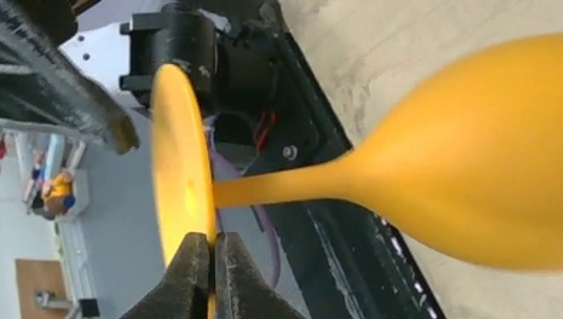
| foreground pick, pixel <385, 170> vs pixel <218, 261> | Pixel <218, 261> |
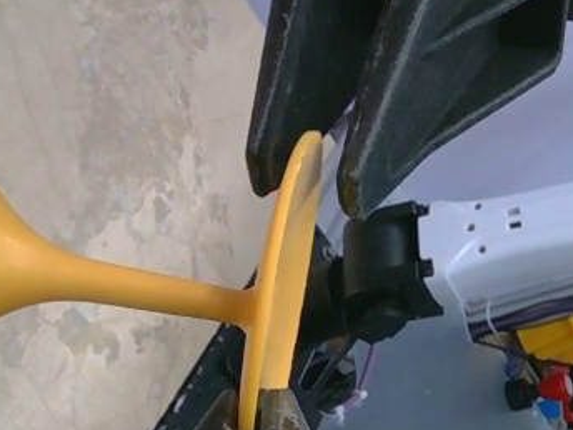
| foreground pick, pixel <50, 360> vs pixel <190, 252> | Pixel <50, 360> |
